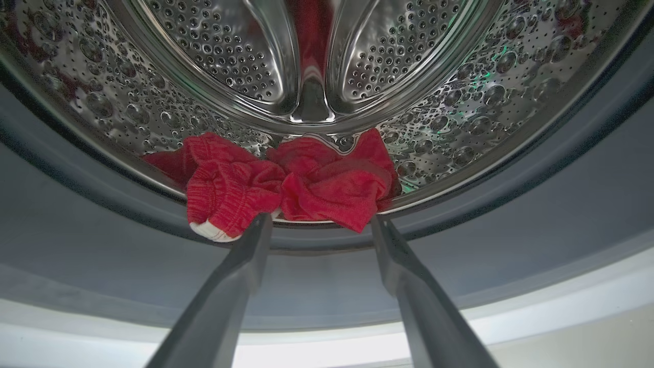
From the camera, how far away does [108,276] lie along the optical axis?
127 millimetres
